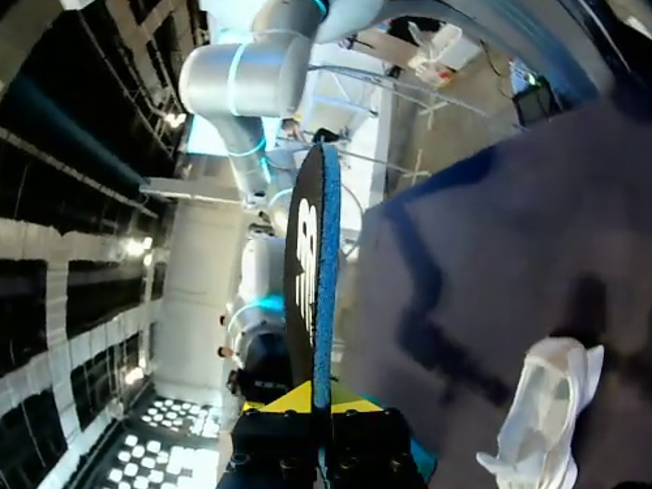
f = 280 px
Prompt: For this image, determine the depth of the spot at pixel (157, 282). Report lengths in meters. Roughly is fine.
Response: 6.8 m

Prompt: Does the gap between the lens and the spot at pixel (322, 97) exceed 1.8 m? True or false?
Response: True

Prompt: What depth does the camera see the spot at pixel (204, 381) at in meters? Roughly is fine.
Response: 6.9 m

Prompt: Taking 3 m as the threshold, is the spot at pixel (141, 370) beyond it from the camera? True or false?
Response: True

